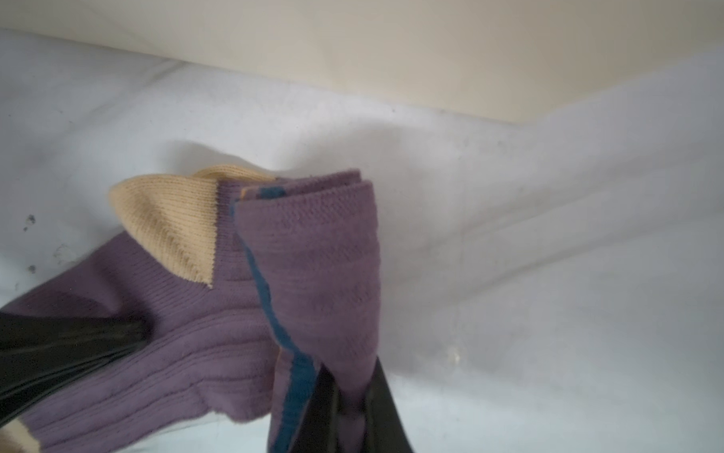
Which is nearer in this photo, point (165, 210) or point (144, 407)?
point (165, 210)

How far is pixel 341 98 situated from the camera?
9.9 centimetres

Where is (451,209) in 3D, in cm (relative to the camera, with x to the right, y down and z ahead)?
(3.4, -0.6, 10.4)

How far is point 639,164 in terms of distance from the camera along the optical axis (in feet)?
0.32

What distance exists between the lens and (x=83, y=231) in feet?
0.39

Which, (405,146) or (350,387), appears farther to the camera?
(405,146)

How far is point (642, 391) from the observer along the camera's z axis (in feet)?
0.35

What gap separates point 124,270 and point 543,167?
0.553 ft

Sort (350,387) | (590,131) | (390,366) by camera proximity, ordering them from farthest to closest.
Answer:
(390,366)
(590,131)
(350,387)

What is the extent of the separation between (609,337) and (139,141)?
7.92 inches

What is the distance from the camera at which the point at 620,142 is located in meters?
0.10

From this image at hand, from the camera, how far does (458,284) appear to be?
108mm

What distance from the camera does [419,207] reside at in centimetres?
10.4

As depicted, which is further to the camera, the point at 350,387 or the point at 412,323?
the point at 412,323

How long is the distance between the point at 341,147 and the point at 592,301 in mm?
108

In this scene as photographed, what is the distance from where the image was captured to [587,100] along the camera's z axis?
0.09 m

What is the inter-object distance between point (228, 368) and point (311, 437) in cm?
6.2

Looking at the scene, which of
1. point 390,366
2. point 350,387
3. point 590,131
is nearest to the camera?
point 350,387

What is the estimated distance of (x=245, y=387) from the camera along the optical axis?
105 mm

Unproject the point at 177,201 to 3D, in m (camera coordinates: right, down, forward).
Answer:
(-0.064, -0.008, 0.090)

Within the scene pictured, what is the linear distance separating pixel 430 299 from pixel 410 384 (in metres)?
0.04

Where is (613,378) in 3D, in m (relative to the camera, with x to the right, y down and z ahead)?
(0.095, 0.053, 0.108)

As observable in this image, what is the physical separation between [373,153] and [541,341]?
9.4cm
